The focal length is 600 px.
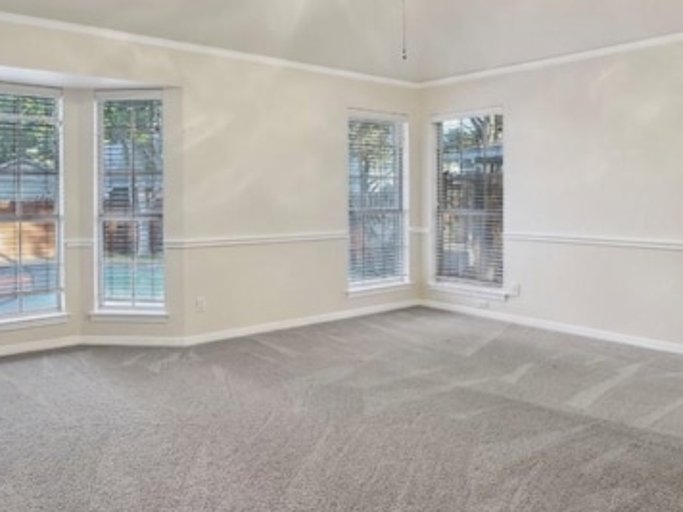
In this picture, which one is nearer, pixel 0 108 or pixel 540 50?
pixel 0 108

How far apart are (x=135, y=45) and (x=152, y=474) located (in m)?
3.34

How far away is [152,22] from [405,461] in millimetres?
3634

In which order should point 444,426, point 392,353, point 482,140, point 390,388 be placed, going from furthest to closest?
point 482,140 → point 392,353 → point 390,388 → point 444,426

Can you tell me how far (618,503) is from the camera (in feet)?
8.87

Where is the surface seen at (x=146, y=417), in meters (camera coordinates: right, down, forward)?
(-1.14, 0.93, 3.48)

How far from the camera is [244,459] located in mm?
2987

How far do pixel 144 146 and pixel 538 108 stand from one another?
3657 mm

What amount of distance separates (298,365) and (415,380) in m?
0.88

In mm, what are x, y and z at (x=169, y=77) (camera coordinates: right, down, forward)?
(-1435, -1487, 4779)

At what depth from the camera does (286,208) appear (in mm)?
5652

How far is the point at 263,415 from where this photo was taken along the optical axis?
3.56 metres

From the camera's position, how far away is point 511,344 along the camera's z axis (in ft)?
17.4

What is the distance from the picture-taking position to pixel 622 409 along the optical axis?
3.82m

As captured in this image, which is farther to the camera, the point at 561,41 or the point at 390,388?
the point at 561,41

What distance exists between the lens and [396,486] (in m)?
2.77

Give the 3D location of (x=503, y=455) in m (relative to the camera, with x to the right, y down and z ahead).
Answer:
(0.79, 0.98, 3.13)

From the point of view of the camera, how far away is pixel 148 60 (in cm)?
466

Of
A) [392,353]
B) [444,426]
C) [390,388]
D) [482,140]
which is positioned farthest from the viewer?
[482,140]

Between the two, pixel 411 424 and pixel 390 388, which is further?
pixel 390 388

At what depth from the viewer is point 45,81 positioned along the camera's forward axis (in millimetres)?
4529

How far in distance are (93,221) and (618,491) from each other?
4200 millimetres

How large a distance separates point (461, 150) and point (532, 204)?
41.8 inches
